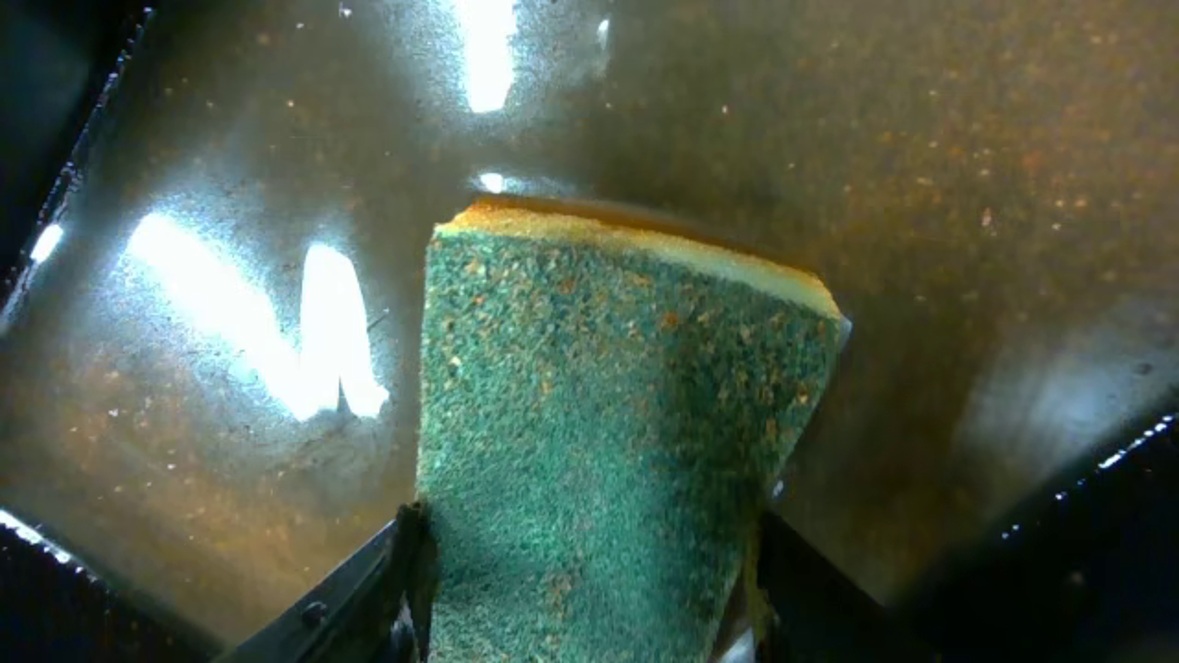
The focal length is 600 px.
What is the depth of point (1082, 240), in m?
0.096
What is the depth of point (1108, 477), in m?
0.104
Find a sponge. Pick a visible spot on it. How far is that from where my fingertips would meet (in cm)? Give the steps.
Where the fingertips would meet: at (584, 544), depth ≈ 9.5 cm
Sponge: at (632, 347), depth ≈ 8.6 cm
Ahead = object depth - fingertip depth = 8.6 - 9.5 = -0.9 cm
Right of the fingertips ≈ 0.7 cm
Down from the fingertips ≈ -3.2 cm
Distance = sqrt(ahead^2 + right^2 + down^2) = sqrt((-0.9)^2 + 0.7^2 + (-3.2)^2) = 3.4 cm
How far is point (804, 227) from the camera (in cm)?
9.9
